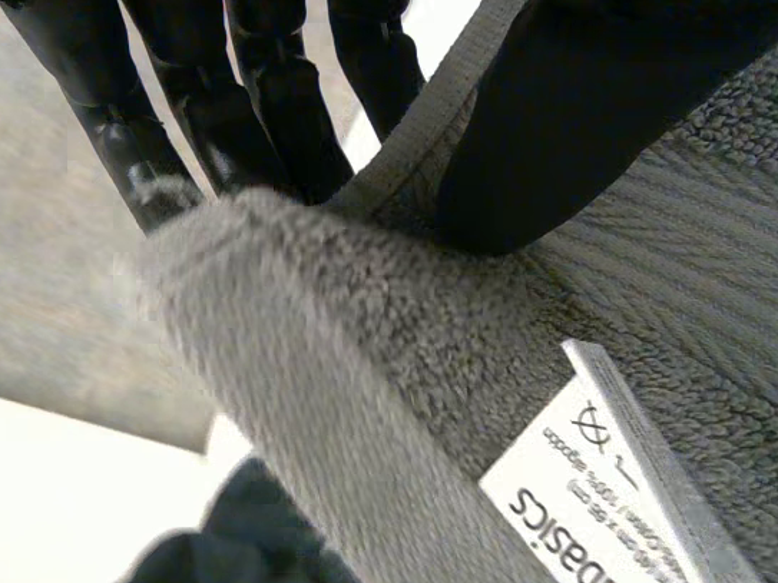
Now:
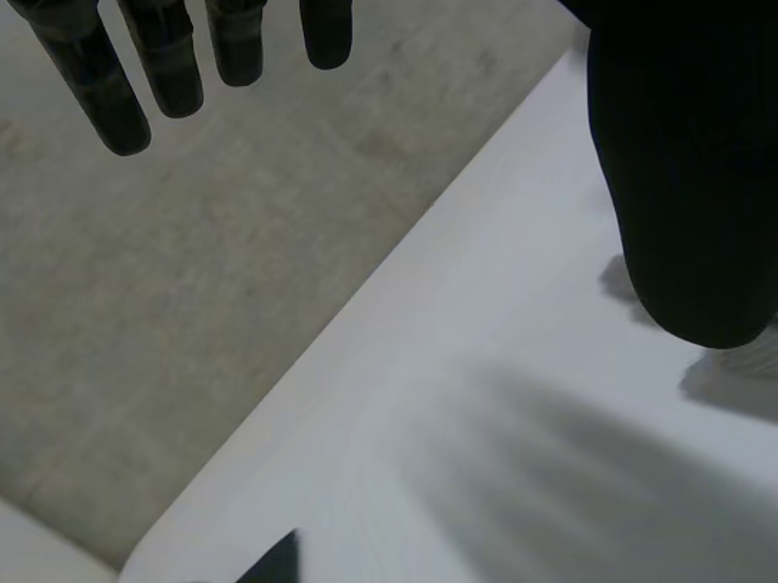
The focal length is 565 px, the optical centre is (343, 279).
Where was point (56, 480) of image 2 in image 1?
[109, 383]
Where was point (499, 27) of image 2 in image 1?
out of view
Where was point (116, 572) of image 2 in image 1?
[201, 453]
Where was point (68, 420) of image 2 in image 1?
[98, 320]
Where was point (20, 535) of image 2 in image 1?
[93, 442]
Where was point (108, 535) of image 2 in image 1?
[180, 421]
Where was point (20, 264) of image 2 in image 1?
out of view
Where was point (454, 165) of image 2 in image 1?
out of view
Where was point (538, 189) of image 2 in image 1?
out of view
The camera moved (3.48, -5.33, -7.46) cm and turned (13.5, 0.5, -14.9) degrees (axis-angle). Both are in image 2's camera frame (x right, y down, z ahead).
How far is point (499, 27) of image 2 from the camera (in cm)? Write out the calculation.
In image 1: out of view, so can't triangulate
Depth ≈ 71.8 cm
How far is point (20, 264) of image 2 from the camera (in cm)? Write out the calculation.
In image 1: out of view, so can't triangulate
Depth ≈ 62.2 cm
